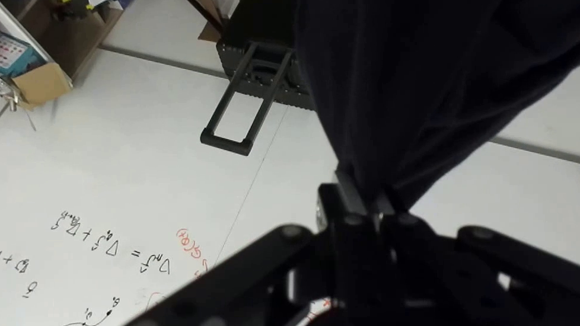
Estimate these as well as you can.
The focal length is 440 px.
Question: depth from camera for the spot at (271, 179)
[1] 1.54 meters [2] 0.82 meters
Answer: 1

Question: Give the depth of the spot at (34, 76) relative to the camera.
[1] 1.68 meters [2] 1.17 meters
Answer: 1

Question: Work out how far the spot at (193, 181) is from the camera's viewpoint.
[1] 1.58 meters [2] 0.75 meters
Answer: 1

Question: What's the z-distance of the spot at (44, 59) from the camera?
[1] 1.68 meters [2] 3.62 meters [3] 0.78 meters [4] 7.78 meters
Answer: 1

Question: I'd like the distance from the camera to the spot at (158, 40).
[1] 0.39 meters [2] 1.92 meters [3] 0.67 meters [4] 1.13 meters
Answer: 2

